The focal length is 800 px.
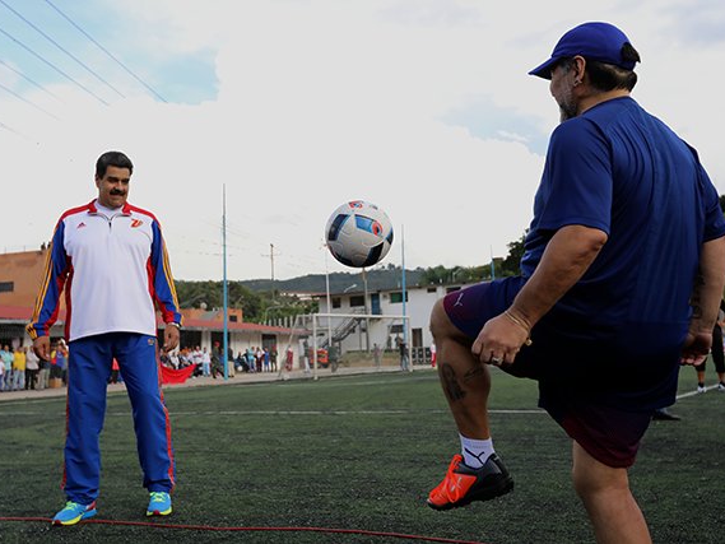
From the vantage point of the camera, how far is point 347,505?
402 centimetres

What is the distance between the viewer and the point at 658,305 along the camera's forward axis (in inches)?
89.2

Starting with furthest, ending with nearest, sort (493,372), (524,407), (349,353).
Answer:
(349,353)
(493,372)
(524,407)

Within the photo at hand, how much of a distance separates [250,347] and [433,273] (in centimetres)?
3083

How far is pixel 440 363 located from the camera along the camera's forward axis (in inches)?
106

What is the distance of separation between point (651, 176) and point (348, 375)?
30003 millimetres

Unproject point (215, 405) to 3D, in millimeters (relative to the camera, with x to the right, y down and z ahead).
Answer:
(-2367, 2162, 12881)

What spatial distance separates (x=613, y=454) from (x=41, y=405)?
14.2 m

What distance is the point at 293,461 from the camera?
5.67 meters

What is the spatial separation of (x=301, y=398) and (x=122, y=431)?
19.0 feet

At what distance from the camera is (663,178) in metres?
2.25

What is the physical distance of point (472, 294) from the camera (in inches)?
102

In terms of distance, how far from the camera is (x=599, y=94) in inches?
94.6

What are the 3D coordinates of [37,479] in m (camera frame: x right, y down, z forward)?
(-2.15, 1.37, 5.28)

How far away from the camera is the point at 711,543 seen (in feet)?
9.97

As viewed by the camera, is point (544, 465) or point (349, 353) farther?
point (349, 353)

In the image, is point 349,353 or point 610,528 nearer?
point 610,528

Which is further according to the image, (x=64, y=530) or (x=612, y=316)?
(x=64, y=530)

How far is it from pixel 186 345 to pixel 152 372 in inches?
1586

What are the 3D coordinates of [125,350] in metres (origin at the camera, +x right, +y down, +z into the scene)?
(-1.27, 0.42, 4.27)

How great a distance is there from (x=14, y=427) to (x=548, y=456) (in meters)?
6.91

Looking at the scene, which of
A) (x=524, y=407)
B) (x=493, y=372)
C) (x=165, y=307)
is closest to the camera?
(x=165, y=307)

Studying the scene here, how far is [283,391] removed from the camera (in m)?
17.3
